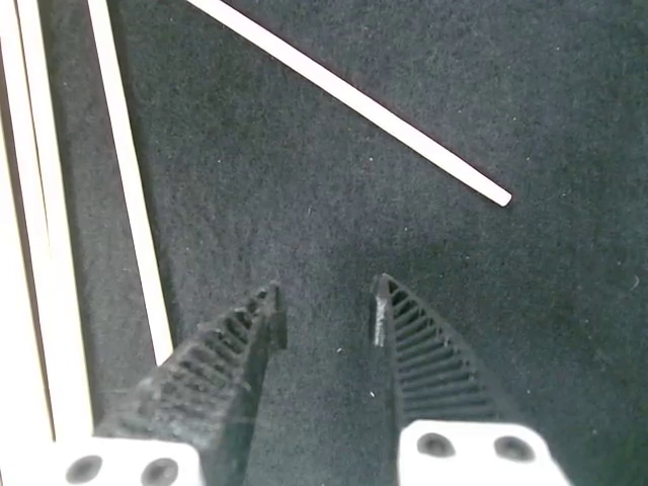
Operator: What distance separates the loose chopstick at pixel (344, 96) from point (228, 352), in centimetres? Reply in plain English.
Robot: The distance of the loose chopstick at pixel (344, 96) from point (228, 352) is about 9.9 cm.
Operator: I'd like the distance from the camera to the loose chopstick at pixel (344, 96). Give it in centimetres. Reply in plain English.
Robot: From the viewpoint of this photo, the loose chopstick at pixel (344, 96) is 16.0 cm away.
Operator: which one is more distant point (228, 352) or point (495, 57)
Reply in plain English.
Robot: Comparing point (228, 352) with point (495, 57), the object at greater depth is point (495, 57).
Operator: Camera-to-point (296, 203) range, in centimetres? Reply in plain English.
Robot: From where the picture was taken, point (296, 203) is about 16.0 cm away.
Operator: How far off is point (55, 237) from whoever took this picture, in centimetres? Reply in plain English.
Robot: The camera sees point (55, 237) at a depth of 16.1 cm.
